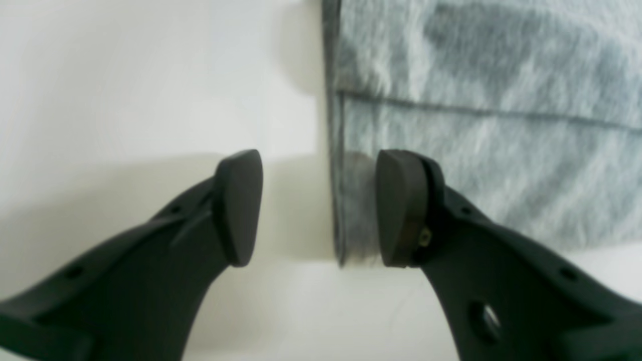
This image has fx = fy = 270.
- camera to the surface at (543, 76) distance pls
- 12.4 cm.
- Depth ordering question: the surface at (246, 250) in front of the surface at (181, 135) relative to the camera?
- Yes.
- How far is the surface at (165, 138) from where the picture was taken?
- 12.3 cm.
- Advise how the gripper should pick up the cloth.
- Pinch an edge gently and lift slowly.
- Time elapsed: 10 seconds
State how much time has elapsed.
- The time elapsed is 10 seconds.
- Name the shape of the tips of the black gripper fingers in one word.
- Rounded
- What's the range from the camera to the point @ (476, 126)?
- 12.6 cm.
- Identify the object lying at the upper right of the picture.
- It is a piece of grey fabric with a fold across it.
